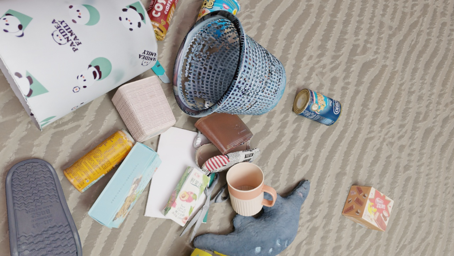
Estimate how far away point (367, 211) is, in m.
0.889
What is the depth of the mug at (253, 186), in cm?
75.4
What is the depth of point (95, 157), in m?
0.649
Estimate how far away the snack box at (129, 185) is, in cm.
67.8
